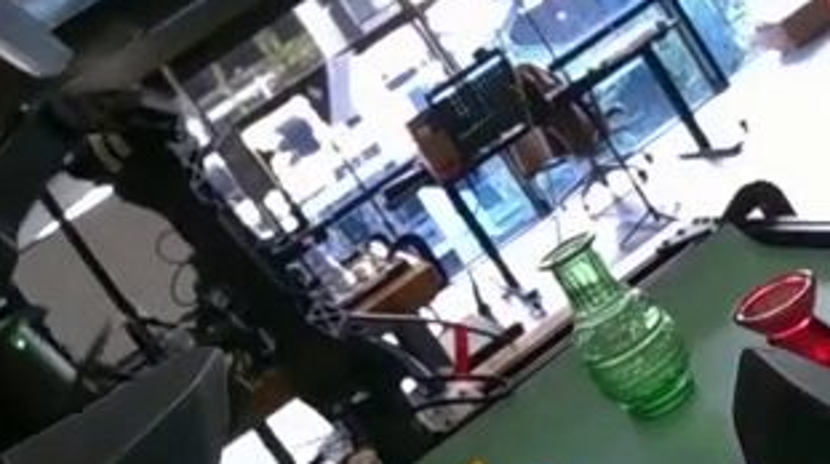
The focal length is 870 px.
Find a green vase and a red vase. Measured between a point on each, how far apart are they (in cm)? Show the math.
Green vase: pixel (628, 342), depth ~ 60.7 cm
Red vase: pixel (777, 308), depth ~ 41.5 cm
Gap across the image ~ 4.6 cm
Depth gap = 60.7 - 41.5 = 19.2 cm
Straight-line distance = sqrt(gap across the image**2 + depth gap**2) = sqrt(4.6**2 + 19.2**2) = 19.7 cm
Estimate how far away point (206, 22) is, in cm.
427.0
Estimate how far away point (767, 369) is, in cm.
10.1
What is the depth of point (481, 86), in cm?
420.5
